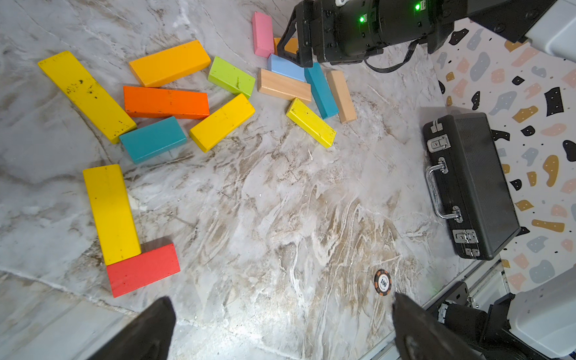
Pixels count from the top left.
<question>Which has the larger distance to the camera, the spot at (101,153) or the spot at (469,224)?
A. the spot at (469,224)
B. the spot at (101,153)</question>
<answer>A</answer>
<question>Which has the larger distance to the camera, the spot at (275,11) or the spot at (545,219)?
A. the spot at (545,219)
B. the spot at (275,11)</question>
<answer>A</answer>
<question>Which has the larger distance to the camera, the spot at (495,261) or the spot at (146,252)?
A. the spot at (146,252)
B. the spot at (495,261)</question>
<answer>B</answer>
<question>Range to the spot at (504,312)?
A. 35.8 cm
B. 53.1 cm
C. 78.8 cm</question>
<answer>A</answer>
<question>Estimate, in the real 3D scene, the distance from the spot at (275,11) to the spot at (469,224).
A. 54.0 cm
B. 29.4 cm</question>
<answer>A</answer>
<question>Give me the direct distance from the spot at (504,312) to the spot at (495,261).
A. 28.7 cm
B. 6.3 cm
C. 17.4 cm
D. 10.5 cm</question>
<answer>A</answer>
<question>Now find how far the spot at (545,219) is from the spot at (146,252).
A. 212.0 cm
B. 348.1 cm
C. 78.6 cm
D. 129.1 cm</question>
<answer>C</answer>
